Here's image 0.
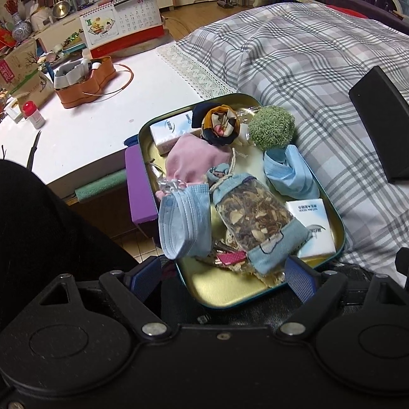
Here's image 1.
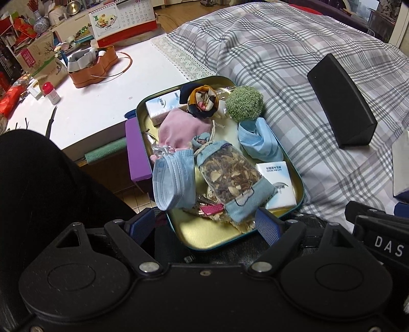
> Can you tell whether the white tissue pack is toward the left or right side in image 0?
right
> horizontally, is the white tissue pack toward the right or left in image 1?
right
